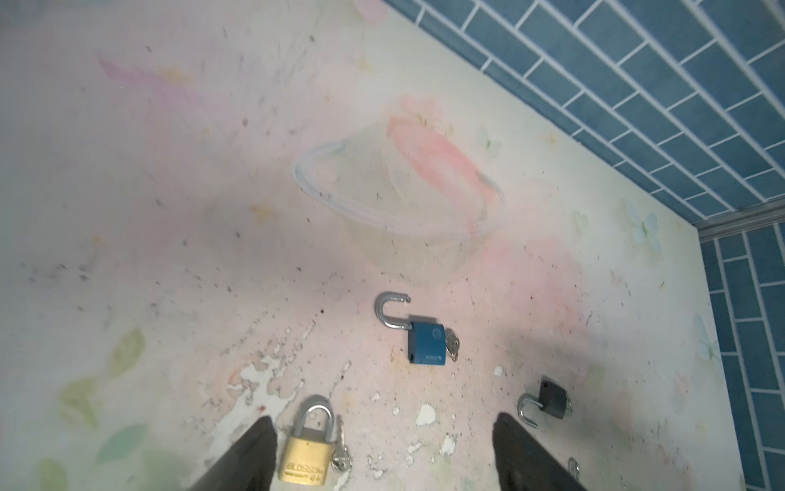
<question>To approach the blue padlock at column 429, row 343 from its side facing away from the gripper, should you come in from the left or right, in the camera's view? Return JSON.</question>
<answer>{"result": "right"}</answer>
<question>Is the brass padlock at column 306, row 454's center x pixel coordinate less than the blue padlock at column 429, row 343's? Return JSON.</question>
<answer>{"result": "yes"}</answer>
